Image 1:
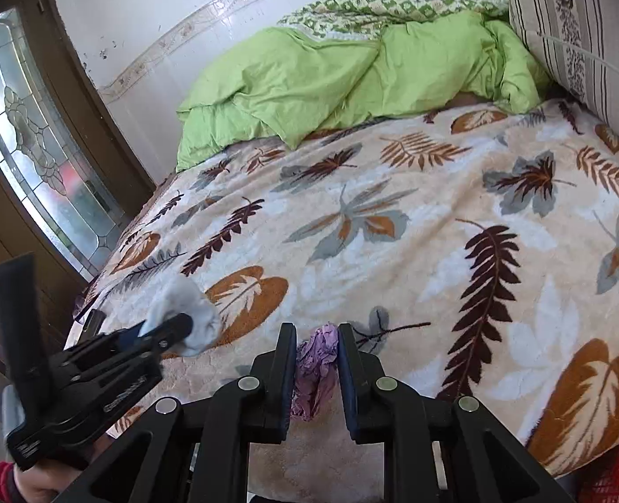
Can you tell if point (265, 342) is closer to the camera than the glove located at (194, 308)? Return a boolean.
False
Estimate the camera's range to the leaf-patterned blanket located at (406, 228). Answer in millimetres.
Around 287 millimetres
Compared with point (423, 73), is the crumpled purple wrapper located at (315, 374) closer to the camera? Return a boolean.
True
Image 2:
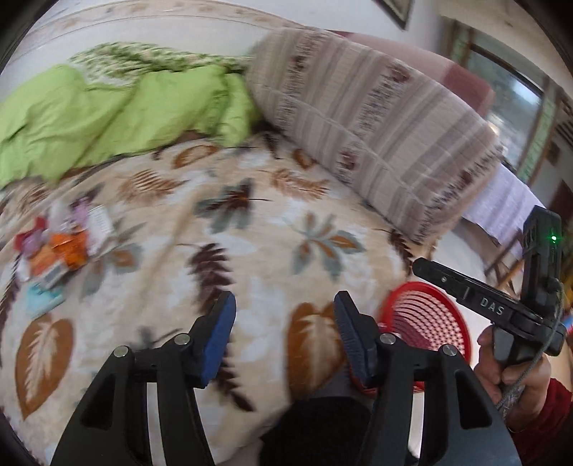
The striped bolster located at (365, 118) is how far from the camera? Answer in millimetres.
Around 423 millimetres
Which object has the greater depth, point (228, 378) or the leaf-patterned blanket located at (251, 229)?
The leaf-patterned blanket located at (251, 229)
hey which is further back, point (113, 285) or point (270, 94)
Point (270, 94)
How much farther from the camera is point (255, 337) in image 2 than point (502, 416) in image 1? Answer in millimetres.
105 millimetres
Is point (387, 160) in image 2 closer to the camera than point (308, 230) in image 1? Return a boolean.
False
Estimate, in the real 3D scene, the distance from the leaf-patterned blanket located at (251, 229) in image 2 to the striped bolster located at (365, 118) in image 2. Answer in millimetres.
Around 356 millimetres
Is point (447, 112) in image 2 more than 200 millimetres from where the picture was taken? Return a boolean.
True
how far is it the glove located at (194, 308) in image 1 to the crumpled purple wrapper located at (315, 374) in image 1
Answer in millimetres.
Around 133 millimetres
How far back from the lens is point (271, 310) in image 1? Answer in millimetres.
Around 269 millimetres
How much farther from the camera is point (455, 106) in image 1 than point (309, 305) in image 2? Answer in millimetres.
232 millimetres
